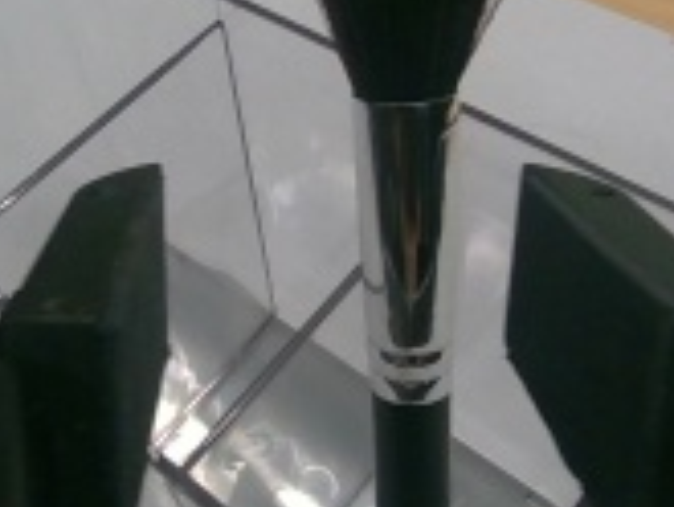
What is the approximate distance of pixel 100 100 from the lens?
7.32 inches

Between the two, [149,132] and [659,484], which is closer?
[659,484]

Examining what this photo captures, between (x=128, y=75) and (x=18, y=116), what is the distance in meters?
0.024

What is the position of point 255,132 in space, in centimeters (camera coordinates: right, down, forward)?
(-1.5, -2.2, 16.4)

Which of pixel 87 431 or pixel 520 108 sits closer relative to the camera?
pixel 87 431

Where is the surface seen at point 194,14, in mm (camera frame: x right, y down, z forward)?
(-24, -40, 147)

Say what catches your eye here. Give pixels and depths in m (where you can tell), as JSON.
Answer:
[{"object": "makeup brush", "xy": [414, 304], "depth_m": 0.102}, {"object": "clear organizer", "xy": [14, 79]}]

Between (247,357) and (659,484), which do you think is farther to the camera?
(247,357)

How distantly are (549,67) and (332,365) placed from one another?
0.120 meters

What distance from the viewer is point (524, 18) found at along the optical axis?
281 mm

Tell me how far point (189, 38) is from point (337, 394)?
90mm

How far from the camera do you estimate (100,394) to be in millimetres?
73

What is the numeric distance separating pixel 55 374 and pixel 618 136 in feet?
0.690

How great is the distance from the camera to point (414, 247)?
0.098 m

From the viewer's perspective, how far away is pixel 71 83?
0.178 m

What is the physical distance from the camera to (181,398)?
0.208 m

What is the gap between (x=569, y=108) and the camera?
0.259 m

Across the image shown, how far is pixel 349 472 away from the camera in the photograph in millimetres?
196
